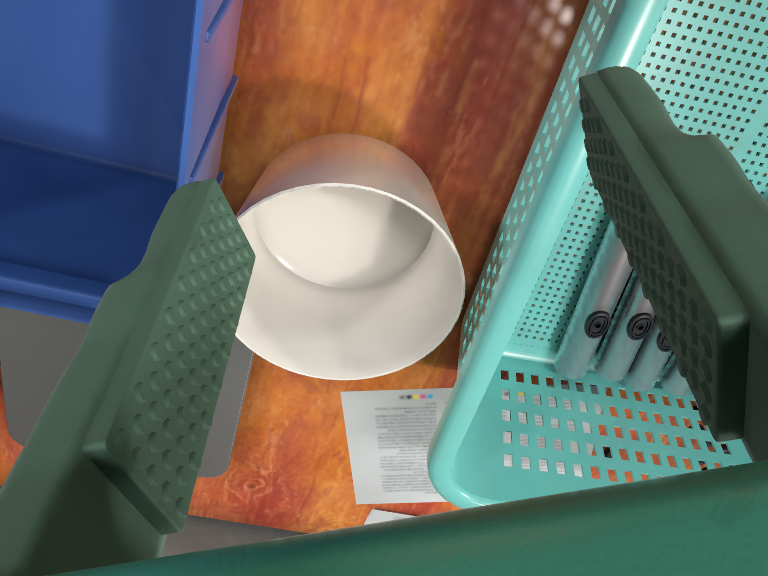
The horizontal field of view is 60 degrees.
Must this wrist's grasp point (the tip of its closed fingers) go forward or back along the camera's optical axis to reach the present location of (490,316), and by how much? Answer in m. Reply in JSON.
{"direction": "forward", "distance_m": 0.161}

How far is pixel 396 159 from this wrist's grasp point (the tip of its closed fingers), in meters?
0.217

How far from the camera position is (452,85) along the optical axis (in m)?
0.354

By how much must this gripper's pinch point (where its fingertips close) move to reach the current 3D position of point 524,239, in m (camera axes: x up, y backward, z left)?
(-0.007, -0.133, -0.055)

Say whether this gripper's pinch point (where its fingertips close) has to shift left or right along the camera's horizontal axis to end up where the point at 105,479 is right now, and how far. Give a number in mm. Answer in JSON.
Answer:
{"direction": "left", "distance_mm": 41}

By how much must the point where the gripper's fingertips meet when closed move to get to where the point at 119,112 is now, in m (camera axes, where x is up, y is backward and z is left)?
(0.068, -0.217, 0.147)

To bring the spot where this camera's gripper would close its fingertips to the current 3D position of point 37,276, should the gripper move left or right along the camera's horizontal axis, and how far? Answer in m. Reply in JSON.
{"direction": "left", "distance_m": 0.157}

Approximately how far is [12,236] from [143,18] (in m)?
0.124

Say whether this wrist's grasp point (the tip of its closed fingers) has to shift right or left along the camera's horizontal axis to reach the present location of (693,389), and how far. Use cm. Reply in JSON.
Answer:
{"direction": "right", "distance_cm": 3.7}

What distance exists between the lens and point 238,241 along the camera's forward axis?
0.474ft

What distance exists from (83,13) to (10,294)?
143mm

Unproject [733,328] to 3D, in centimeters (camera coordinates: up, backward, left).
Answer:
(-0.4, -7.2, -3.8)

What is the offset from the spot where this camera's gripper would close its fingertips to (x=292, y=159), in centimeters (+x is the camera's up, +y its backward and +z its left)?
(4.0, -20.4, 5.1)

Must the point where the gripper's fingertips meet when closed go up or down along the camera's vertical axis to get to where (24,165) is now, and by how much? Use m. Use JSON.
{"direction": "up", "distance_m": 0.039}

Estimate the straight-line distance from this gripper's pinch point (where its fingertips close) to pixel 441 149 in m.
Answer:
0.242

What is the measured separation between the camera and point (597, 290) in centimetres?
41.2

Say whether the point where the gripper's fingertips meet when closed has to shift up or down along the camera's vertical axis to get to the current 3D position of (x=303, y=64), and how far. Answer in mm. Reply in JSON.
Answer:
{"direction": "up", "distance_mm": 90}

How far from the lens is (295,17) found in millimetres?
333

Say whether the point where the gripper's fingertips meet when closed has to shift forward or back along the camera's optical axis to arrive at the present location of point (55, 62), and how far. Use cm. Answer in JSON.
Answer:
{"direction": "forward", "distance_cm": 20.0}

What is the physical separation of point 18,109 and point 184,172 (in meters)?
0.175
